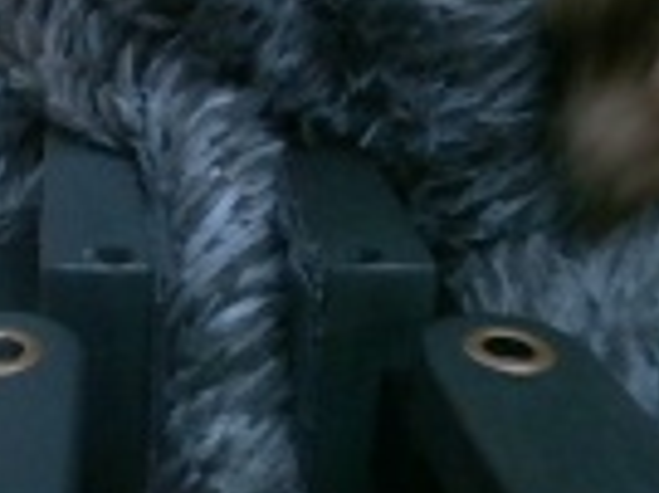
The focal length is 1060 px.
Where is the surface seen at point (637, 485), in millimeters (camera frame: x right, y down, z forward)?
(18, 14, 68)

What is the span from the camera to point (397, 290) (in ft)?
0.278

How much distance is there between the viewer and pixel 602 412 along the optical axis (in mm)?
74

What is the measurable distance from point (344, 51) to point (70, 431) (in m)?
0.050

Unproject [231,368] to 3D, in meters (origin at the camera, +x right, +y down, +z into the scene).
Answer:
(-0.008, 0.010, 0.089)

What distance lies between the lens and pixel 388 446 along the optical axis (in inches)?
3.41

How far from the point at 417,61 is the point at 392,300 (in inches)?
1.04

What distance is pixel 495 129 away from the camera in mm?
103

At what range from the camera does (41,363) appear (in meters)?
0.073

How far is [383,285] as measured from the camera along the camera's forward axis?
8.4 centimetres

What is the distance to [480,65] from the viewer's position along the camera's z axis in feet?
0.329

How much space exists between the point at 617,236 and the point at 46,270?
5.2 cm

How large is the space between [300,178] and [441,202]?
0.61 inches

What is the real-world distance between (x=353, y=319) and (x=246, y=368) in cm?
1.1

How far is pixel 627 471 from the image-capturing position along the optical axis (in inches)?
2.71

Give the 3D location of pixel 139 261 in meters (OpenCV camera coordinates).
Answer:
(-0.015, 0.001, 0.083)

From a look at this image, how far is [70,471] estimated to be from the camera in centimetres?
6.3
